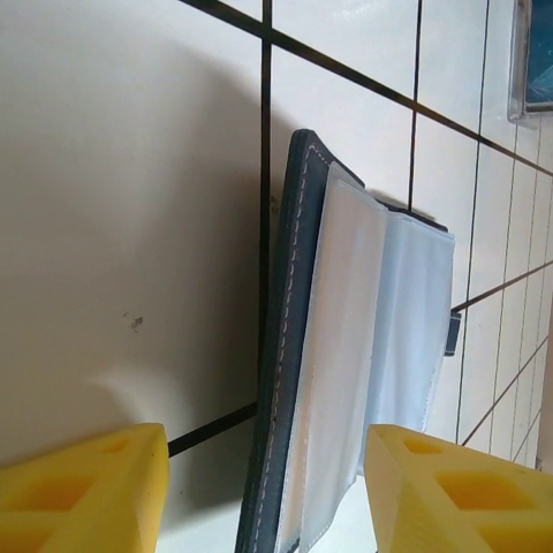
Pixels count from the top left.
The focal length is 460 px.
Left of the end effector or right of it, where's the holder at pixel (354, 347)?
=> Right.
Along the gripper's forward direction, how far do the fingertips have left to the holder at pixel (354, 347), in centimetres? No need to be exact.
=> Around 4 cm.
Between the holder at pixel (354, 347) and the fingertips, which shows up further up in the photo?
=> The holder at pixel (354, 347).
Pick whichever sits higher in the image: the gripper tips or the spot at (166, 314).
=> The spot at (166, 314).
